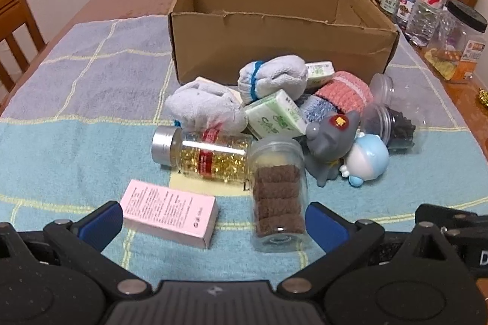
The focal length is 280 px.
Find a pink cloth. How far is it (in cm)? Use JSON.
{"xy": [346, 91], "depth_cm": 30.6}
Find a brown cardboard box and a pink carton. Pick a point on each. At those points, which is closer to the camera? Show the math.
Brown cardboard box: at (231, 18), depth: about 29.2 cm
Pink carton: at (160, 211), depth: about 22.3 cm
Depths: 22.3 < 29.2
Closer to the camera: pink carton
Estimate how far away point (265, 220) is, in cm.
21.3
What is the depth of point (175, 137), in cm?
26.2
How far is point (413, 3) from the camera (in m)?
0.469
